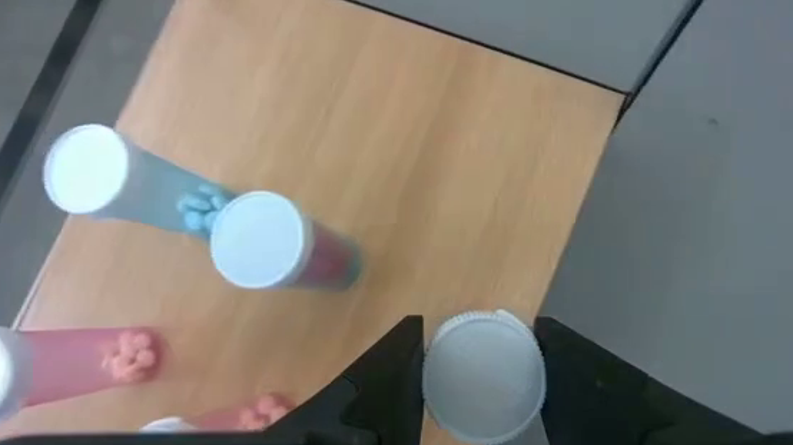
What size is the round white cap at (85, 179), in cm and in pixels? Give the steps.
Real size ~ 2.6 cm
Opposite edges: (85, 125), (85, 213)
Size in pixels = 213 - 125 = 88 px
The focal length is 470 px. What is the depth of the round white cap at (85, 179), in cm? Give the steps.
Distance from the camera = focal length * real size / size in pixels = 470 * 2.6 / 88 = 13.9 cm
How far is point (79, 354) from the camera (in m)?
0.152
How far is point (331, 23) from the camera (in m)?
0.193
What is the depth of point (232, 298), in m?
0.185
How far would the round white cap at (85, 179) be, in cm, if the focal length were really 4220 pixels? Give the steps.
Distance from the camera = focal length * real size / size in pixels = 4220 * 2.6 / 88 = 124.7 cm
